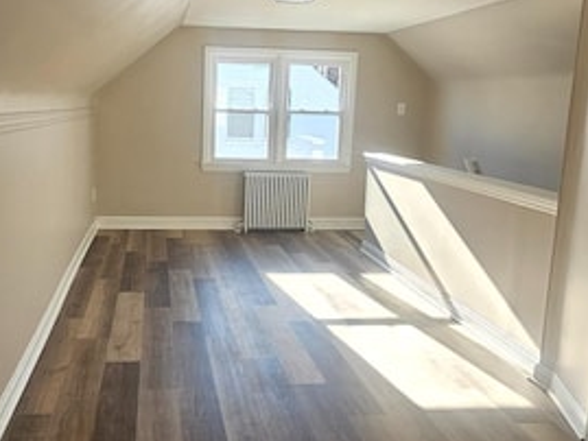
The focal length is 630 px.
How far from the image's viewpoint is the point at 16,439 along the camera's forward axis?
2.33m

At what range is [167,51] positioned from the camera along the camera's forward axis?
5.99m

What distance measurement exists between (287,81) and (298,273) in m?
2.30

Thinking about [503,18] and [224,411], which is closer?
[224,411]

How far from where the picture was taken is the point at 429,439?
2.60 metres

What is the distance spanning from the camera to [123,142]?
6.08 metres

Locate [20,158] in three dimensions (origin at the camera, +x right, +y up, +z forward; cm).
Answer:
(-124, 28, 274)

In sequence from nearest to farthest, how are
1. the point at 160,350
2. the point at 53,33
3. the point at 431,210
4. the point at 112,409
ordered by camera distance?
the point at 53,33 → the point at 112,409 → the point at 160,350 → the point at 431,210

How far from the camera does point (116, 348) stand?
3271 mm

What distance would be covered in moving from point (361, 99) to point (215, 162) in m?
1.61

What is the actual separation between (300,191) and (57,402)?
13.3 feet

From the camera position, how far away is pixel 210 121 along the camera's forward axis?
623 cm

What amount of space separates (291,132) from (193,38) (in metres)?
1.36

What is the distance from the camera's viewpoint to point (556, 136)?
473cm

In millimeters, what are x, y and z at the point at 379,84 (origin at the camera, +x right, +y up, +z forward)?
(832, 1379, 6512)

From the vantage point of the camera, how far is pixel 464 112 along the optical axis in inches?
236

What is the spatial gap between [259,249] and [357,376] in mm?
2635

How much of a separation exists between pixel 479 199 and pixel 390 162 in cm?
128

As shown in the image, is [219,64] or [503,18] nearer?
[503,18]

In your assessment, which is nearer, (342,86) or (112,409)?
(112,409)

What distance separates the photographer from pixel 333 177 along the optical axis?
6647 millimetres

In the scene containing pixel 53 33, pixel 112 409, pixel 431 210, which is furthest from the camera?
pixel 431 210

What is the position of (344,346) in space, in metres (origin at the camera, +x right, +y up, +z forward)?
(0.26, -0.68, 3.51)
